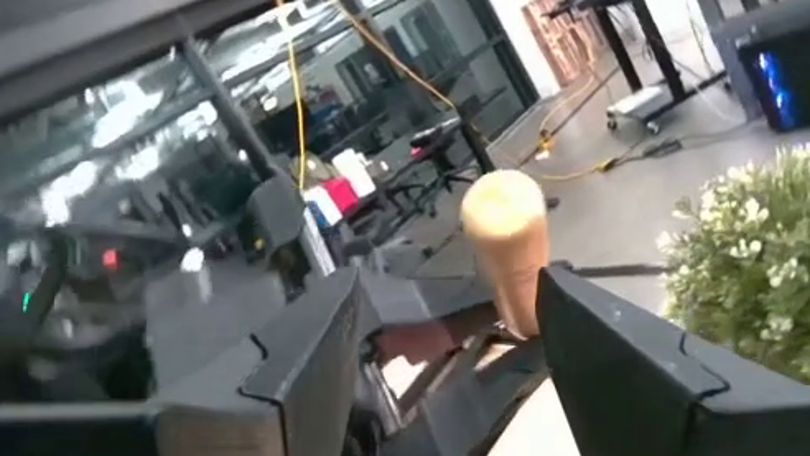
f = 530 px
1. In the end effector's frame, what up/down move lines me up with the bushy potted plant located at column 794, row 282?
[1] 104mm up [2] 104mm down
[2]
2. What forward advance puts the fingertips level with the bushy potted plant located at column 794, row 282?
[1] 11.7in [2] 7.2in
[2]
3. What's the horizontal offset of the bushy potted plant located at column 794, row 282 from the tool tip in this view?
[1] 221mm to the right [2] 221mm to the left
[1]
